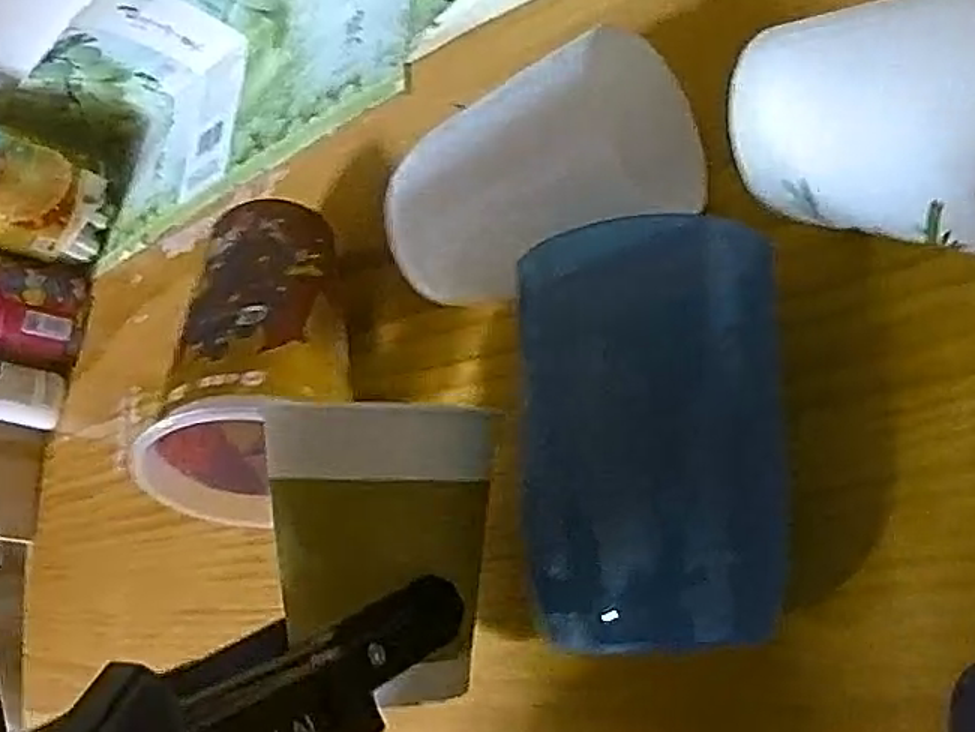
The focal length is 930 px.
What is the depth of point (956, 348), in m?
0.213
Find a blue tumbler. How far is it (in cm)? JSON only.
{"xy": [648, 324], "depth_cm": 20.9}
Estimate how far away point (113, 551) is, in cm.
49.4
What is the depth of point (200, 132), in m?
0.516
